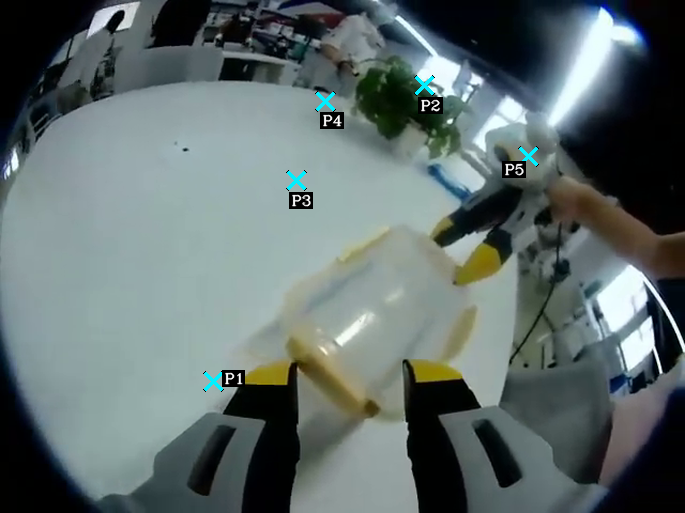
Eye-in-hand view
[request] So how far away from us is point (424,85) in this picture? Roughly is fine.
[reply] It's about 48 cm away.
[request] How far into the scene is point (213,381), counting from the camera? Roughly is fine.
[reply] Estimated at 13 cm.
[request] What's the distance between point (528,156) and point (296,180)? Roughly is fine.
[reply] My estimate is 31 cm.
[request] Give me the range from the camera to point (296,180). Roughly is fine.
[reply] Roughly 33 cm.
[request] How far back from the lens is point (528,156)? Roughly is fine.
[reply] Roughly 15 cm.
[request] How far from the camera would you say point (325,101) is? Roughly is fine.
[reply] It's about 83 cm away.
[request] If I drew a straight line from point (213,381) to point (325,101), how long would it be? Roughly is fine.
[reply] approx 104 cm
